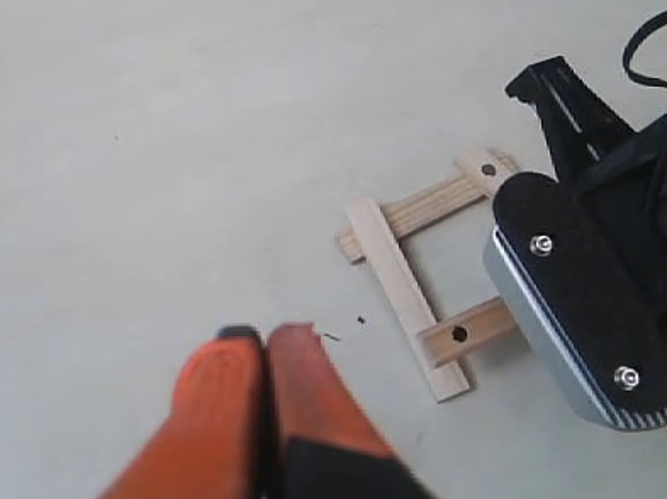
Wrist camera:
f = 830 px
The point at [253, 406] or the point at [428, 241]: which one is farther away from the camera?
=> the point at [428, 241]
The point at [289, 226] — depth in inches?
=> approx. 18.3 inches
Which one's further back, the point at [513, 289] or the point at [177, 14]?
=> the point at [177, 14]
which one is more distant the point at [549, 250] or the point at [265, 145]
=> the point at [265, 145]
